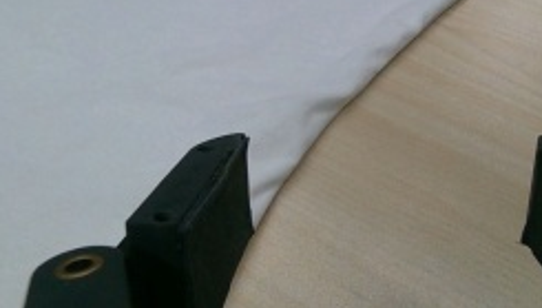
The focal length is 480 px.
Can you measure point (120,178) to point (390,151)? Report lengths in m. Tell me briefly.
The distance is about 0.096 m.
what is distance of point (520,72) to the camera
Report lengths in m. Tell me briefly.
It's about 0.187 m away.
does point (82,180) sit further than 0.1 m away from the lens
yes
I want to know how far point (40,80) is from the camera. Report lengths in m. Tell me briefly.
Point (40,80) sits about 0.212 m away.
Find the distance between point (520,72) and point (82,180). Report lengths in m. Tell me briefly.
The distance is about 0.174 m.
Does the gap between the lens and point (436,60) exceed 0.4 m?
no
How far does the camera sit from point (390,151)? Report lengths in m. Tell me briefly.
0.172 m, roughly.
Give me the depth of point (120,178). Report lengths in m. Tell me briefly.
Its depth is about 0.178 m.
